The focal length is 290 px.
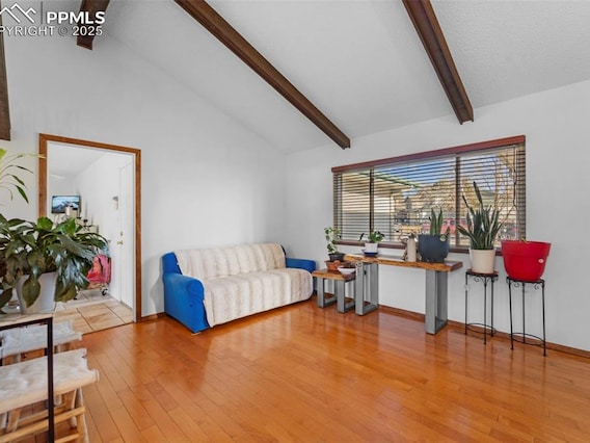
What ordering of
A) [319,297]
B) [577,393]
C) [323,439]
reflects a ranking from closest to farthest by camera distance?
[323,439] < [577,393] < [319,297]

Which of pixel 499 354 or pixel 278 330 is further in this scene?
pixel 278 330

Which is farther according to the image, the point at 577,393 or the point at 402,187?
the point at 402,187

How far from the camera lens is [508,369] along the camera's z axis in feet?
7.57

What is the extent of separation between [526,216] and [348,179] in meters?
2.24

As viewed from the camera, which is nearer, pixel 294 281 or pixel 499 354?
pixel 499 354

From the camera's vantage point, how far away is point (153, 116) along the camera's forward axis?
12.4 ft

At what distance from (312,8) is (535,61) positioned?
6.50 feet

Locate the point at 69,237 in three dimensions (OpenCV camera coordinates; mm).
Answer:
(-1099, 79, 1480)

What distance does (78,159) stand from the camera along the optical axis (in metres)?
5.27

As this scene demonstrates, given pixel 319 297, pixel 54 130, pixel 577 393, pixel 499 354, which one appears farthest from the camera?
pixel 319 297

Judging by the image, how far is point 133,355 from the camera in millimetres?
2747

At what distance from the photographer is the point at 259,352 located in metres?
2.75

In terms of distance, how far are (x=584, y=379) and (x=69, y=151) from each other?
6.54 m

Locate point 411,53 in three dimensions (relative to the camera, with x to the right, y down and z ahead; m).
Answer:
(1.09, -1.56, 2.69)

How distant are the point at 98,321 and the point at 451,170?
15.1ft

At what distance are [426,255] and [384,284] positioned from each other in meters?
0.95

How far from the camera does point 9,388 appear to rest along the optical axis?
4.80ft

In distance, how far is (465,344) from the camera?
278cm

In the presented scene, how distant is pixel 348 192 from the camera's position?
14.4 ft

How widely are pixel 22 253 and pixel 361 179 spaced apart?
3678 mm

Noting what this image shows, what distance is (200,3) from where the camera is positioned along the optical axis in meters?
2.68

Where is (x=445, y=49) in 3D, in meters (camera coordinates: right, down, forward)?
(1.26, -1.44, 2.40)
